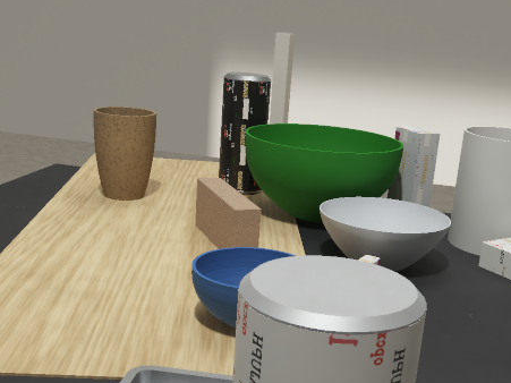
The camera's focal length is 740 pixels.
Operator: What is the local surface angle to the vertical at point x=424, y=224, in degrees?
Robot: 31°
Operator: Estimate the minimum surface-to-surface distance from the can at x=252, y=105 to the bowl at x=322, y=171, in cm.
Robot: 1.1 centimetres
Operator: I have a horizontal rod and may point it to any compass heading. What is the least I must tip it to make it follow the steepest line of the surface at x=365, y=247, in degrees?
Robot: 56°
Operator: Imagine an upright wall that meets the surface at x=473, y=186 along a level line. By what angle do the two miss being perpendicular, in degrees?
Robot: 90°
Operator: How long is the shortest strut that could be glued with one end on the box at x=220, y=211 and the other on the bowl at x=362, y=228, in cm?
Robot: 5.6 centimetres
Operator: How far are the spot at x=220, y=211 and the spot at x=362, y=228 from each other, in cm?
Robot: 12.8 centimetres
